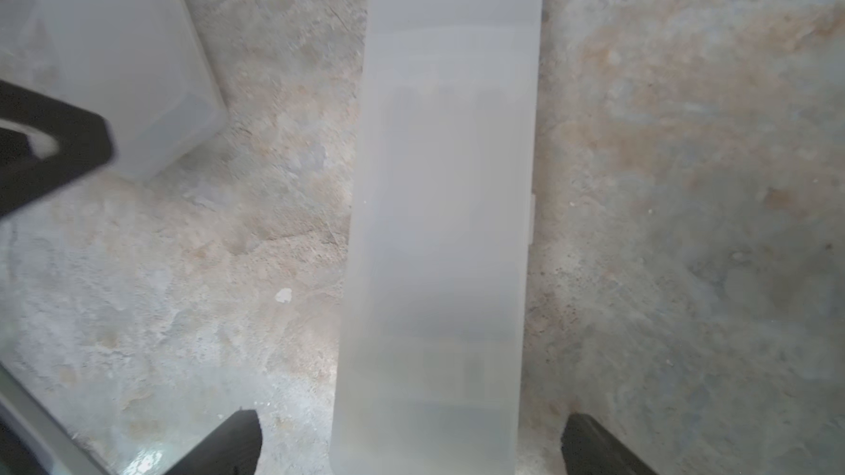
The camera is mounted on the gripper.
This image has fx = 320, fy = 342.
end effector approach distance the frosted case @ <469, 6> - 0.088 m.
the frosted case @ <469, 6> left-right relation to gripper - Right.
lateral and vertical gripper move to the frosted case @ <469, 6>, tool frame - Right: 0.021 m, up: 0.108 m.
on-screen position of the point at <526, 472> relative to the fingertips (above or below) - Below.
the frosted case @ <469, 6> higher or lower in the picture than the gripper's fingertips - Higher.
